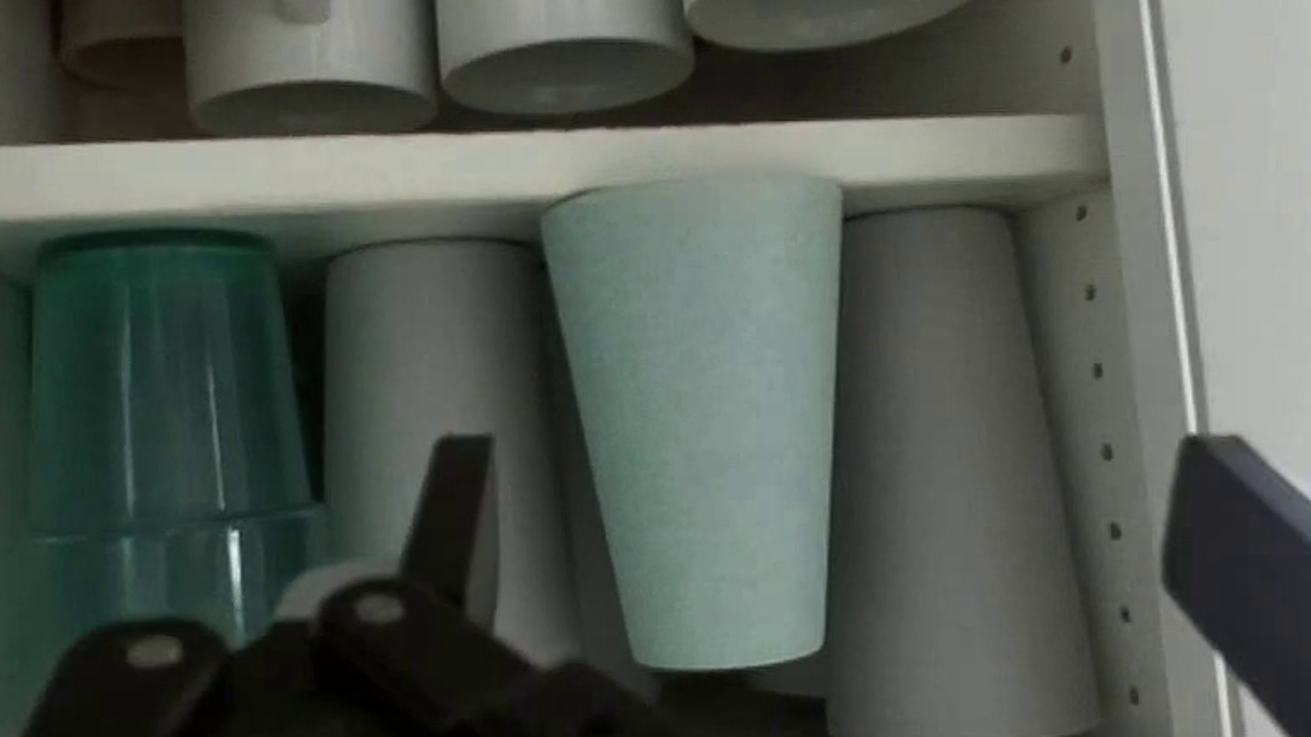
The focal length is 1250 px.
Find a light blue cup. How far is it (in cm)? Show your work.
Location: (695, 265)
Endpoints: (692, 179), (692, 669)
Size in pixels = 669 - 179 = 490 px
Physical size ≈ 13.0 cm
Depth = focal length × physical size / size in pixels = 1250 × 13.0 / 490 = 33.2 cm
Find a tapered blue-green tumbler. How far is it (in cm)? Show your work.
Location: (171, 478)
Endpoints: (31, 445), (302, 433)
Size in pixels = √((302 - 31)² + (445 - 433)²) = 271 px
Physical size ≈ 7.1 cm
Depth = focal length × physical size / size in pixels = 1250 × 7.1 / 271 = 32.7 cm
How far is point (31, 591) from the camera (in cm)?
33.4
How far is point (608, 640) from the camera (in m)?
0.39
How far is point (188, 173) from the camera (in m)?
0.32
